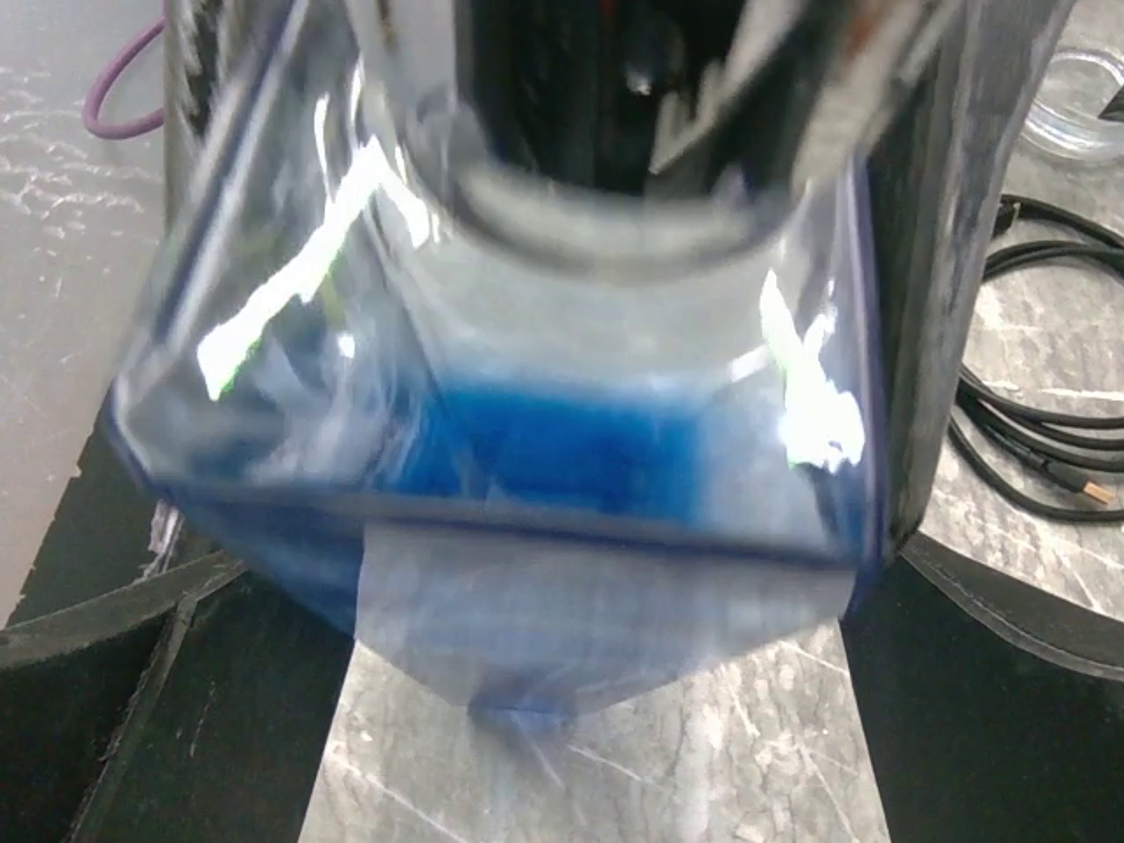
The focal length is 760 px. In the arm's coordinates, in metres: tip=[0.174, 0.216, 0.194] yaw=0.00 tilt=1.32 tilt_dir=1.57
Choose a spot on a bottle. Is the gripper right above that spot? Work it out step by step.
Bottle: at (1107, 95)
Spot straight below the gripper: (598, 656)
Offset right in the image: about 0.280 m
Offset up in the image: about 0.301 m
Image right, in the arm's axes = (cos(yaw), sin(yaw)) = (cos(0.00), sin(0.00)) = (1.000, 0.000)
Image up, in the arm's axes = (-sin(yaw), cos(yaw)) = (0.000, 1.000)
Move = offset right * image right + offset up * image up = 0.280 * (1.000, 0.000) + 0.301 * (0.000, 1.000) = (0.280, 0.301) m
Goal = tip + move = (0.174, 0.216) + (0.280, 0.301) = (0.454, 0.517) m
Length of the move = sqrt(0.280^2 + 0.301^2) = 0.411 m
Lined up (within 0.02 m)? 0.411 >= 0.02, so no
